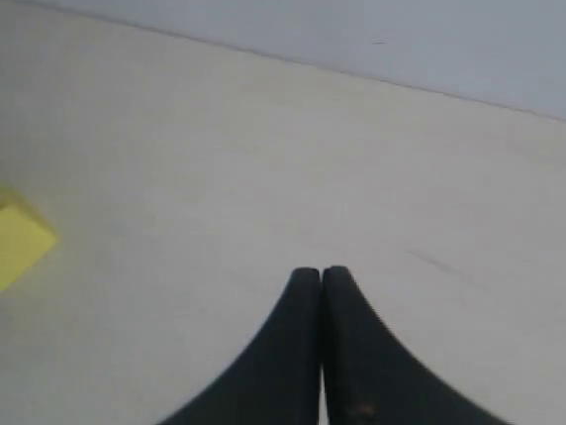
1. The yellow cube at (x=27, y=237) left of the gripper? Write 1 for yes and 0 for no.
1
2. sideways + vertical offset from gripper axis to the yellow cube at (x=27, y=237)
Left 21.3 cm / down 10.2 cm.
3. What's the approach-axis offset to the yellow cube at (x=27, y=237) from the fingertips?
22.7 cm.
